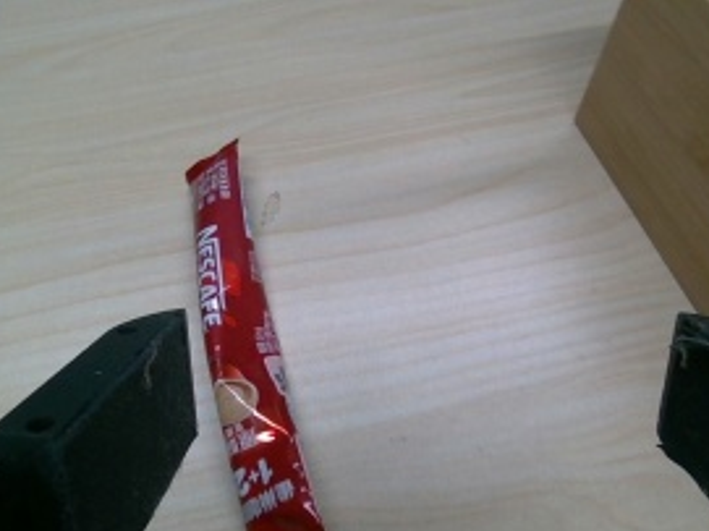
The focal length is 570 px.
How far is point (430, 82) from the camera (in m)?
0.25
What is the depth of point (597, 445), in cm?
16.9
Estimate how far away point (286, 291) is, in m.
0.20
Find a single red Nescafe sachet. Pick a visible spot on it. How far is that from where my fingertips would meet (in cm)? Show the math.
Where the fingertips would meet: pixel (425, 349), depth ≈ 11.4 cm
Single red Nescafe sachet: pixel (244, 357), depth ≈ 16.8 cm
Forward = object depth − fingertip depth = 16.8 − 11.4 = 5.4 cm
Right of the fingertips ≈ -4.9 cm
Down from the fingertips ≈ 0.6 cm
Total distance = √(forward² + right² + down²) = √(5.4² + (-4.9)² + 0.6²) = 7.3 cm
